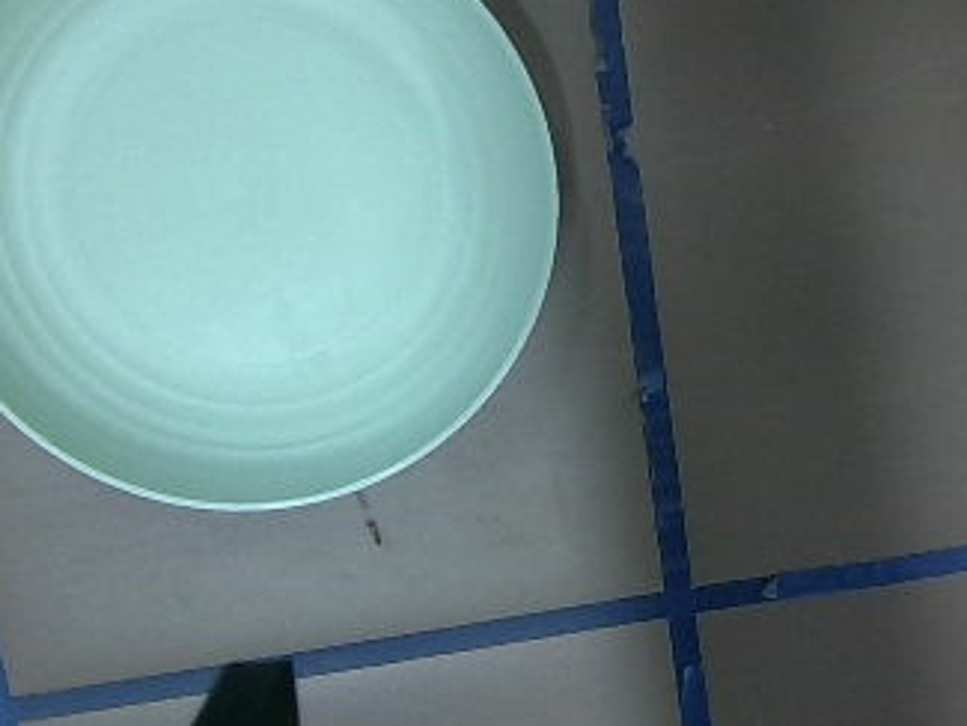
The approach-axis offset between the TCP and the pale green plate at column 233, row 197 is 299 mm.
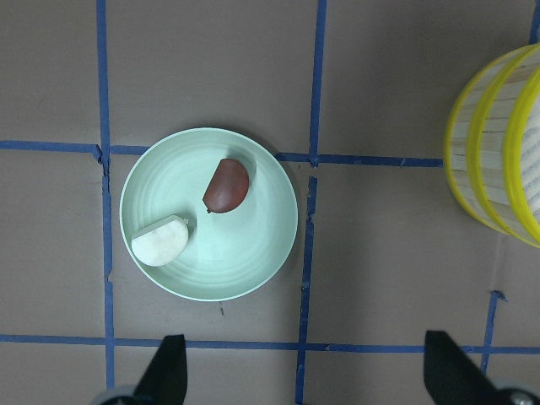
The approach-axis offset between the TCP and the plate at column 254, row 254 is 309 mm.
